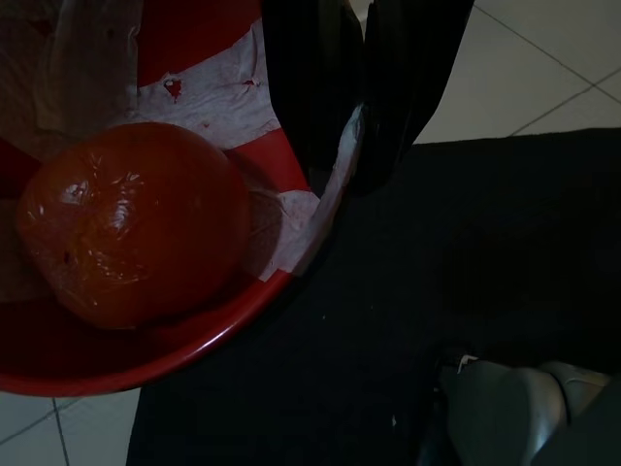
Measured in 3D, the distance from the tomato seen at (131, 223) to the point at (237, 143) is 2.3 inches.
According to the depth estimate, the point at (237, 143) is 5.7 inches from the camera.
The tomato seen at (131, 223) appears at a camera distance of 3.8 inches.
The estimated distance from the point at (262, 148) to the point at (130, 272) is 2.5 inches.
